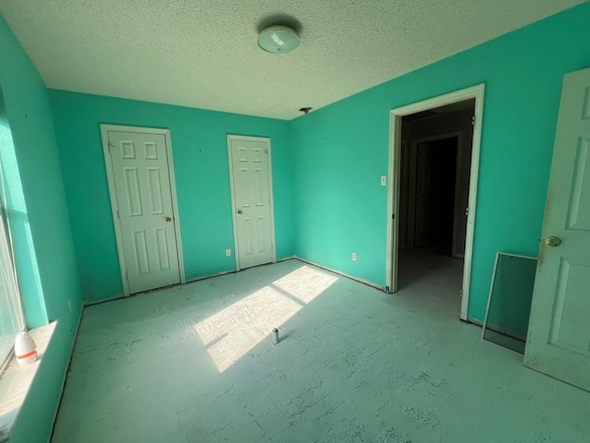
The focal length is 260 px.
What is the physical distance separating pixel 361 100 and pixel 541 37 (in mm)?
1544

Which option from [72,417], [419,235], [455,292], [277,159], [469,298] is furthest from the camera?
[419,235]

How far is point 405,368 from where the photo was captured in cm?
180

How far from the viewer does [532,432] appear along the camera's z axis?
1325 mm

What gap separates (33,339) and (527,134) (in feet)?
11.4

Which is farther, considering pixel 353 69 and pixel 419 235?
pixel 419 235

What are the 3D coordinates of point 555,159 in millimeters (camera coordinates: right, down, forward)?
(1617, -385, 1637)

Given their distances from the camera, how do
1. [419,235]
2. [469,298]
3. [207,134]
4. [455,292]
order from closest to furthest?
[469,298], [455,292], [207,134], [419,235]

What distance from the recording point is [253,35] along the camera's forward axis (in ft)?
6.01

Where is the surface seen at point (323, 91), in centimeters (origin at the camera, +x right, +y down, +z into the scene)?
(32, -146, 299)

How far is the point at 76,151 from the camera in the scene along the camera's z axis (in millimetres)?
2777

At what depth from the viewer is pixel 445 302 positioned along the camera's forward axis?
2720 mm

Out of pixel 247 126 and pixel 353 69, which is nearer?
pixel 353 69

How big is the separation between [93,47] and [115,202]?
162cm

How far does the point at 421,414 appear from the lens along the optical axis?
4.75 feet

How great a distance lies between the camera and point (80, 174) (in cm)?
282

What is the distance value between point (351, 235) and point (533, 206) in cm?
183

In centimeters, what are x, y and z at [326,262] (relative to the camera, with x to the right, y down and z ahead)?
(47, 62, 393)

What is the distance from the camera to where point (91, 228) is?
9.57 ft

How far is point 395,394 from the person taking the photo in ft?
5.22

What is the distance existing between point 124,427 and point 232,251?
2582 millimetres

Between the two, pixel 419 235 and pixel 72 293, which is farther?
pixel 419 235

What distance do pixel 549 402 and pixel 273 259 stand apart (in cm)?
342
